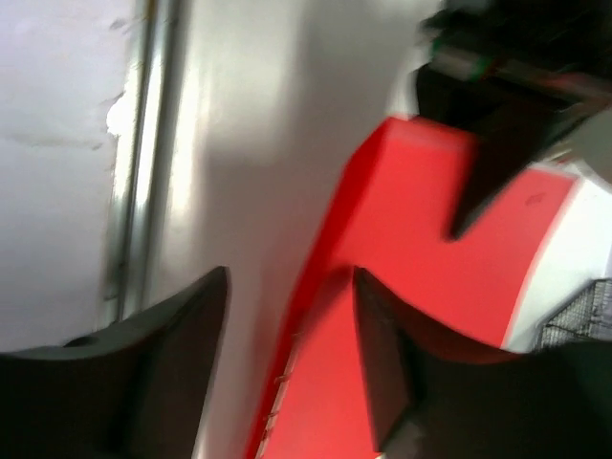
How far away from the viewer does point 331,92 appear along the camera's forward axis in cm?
20.4

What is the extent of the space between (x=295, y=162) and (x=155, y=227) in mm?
78

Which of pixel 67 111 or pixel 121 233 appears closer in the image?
pixel 67 111

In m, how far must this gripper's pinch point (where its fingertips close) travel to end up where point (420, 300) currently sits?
0.062

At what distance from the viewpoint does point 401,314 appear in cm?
9.7

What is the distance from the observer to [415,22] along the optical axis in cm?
23.2

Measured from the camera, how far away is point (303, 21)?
18.6cm

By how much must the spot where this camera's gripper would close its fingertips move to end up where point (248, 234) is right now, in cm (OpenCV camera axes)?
(-2.3, -1.7, 4.0)

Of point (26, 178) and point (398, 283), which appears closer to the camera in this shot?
point (26, 178)

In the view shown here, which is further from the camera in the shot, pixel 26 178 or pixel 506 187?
pixel 506 187

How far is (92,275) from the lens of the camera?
5.73 inches

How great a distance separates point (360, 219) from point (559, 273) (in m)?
0.431

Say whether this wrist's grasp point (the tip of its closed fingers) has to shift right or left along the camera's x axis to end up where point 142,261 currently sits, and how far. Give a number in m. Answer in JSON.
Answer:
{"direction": "left", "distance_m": 0.064}

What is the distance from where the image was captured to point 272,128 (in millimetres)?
187

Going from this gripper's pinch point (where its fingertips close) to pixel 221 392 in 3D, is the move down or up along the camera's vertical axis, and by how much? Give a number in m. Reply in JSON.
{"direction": "down", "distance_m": 0.066}

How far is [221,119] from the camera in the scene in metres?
0.170

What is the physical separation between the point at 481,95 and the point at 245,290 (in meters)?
0.140

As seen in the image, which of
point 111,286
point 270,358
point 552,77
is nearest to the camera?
point 552,77

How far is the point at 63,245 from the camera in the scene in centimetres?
13.8

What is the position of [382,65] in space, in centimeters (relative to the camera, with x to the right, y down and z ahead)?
(4.5, -10.1, 22.2)

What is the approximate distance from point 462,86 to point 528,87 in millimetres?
25

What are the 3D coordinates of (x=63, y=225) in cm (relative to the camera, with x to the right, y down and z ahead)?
(-9.0, -0.4, 13.7)

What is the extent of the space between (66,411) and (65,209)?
0.104m

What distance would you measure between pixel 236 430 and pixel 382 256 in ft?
0.436

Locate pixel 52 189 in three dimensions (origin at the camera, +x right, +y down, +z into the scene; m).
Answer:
(-0.091, -0.016, 0.133)

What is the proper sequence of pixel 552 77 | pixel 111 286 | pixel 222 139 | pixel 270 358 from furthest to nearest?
pixel 270 358 → pixel 222 139 → pixel 111 286 → pixel 552 77

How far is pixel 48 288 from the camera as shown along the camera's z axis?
0.138m
